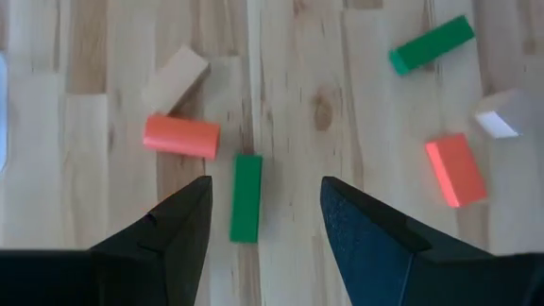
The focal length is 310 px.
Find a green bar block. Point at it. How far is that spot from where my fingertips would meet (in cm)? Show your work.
Where the fingertips would meet: at (272, 192), depth ~ 11.0 cm
Green bar block: at (444, 38), depth ~ 27.4 cm
Ahead = object depth - fingertip depth = 27.4 - 11.0 = 16.4 cm
Right of the fingertips ~ 17.1 cm
Down from the fingertips ~ -11.0 cm
Total distance = sqrt(ahead**2 + right**2 + down**2) = sqrt(16.4**2 + 17.1**2 + (-11.0)**2) = 26.1 cm
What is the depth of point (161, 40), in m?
0.281
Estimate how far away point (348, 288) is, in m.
0.087
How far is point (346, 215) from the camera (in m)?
0.087
